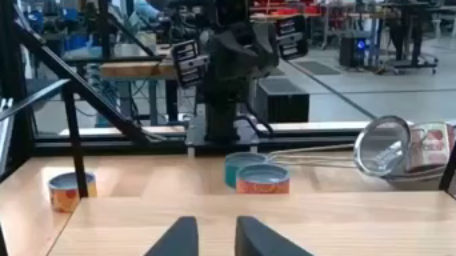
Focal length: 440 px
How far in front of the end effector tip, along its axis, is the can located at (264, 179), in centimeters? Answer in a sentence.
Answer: Along where the gripper points, the separation between its tips and the can located at (264, 179) is 38.3 centimeters.
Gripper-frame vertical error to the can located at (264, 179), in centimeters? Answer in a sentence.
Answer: For the arm to point straight at the can located at (264, 179), its up/down shift in the gripper's own frame is 13.7 centimeters down.
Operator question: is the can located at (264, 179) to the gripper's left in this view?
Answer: No
